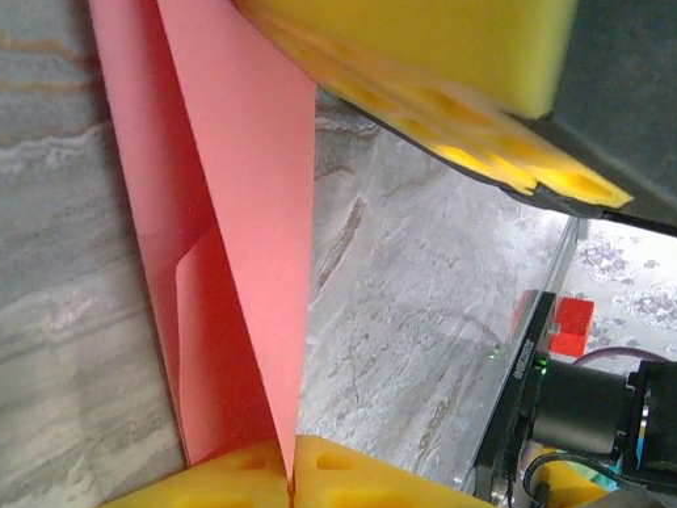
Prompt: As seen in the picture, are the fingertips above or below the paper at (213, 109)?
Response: Below.

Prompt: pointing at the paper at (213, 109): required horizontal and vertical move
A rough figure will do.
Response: 1 cm left, 6 cm up.

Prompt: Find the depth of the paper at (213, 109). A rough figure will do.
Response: 7 cm.

